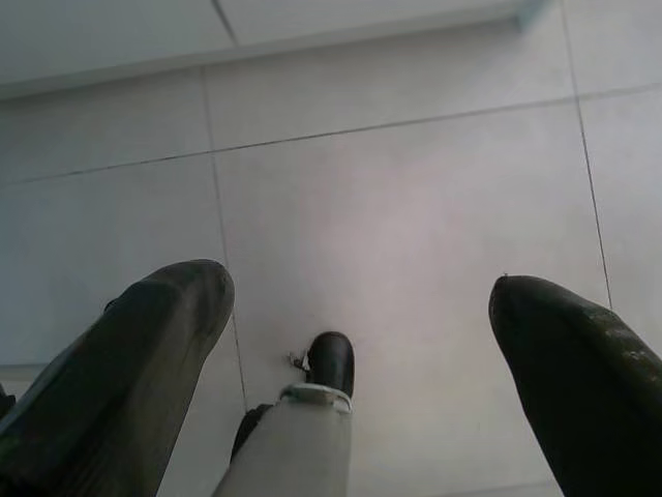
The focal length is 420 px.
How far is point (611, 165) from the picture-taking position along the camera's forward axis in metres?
0.61

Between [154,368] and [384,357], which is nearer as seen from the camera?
[154,368]

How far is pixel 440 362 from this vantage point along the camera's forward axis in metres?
0.63

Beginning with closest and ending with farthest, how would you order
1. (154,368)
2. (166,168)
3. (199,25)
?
(154,368) → (199,25) → (166,168)

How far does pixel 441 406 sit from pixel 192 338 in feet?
2.06

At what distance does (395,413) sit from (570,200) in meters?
0.41

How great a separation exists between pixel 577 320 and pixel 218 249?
613 millimetres

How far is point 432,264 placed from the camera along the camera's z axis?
2.075ft

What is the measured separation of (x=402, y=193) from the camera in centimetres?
63.6

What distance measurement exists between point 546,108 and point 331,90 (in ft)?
1.06

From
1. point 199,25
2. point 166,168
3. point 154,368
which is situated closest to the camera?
point 154,368

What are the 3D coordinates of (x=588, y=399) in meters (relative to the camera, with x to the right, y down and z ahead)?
(0.041, 0.025, 0.067)

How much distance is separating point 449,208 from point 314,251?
21.3 cm

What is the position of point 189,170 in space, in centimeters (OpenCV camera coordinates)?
(-21.8, -11.3, 64.6)

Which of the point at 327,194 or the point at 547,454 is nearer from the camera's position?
the point at 547,454

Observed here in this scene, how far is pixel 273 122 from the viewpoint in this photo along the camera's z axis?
64.0cm

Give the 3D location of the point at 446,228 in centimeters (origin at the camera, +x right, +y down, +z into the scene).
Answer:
(17.4, -2.3, 63.3)

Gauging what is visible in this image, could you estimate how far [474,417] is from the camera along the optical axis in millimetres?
632

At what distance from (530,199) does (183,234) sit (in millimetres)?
533

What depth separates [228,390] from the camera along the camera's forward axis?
0.63 m

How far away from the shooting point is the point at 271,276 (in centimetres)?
63.4

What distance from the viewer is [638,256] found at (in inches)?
24.18
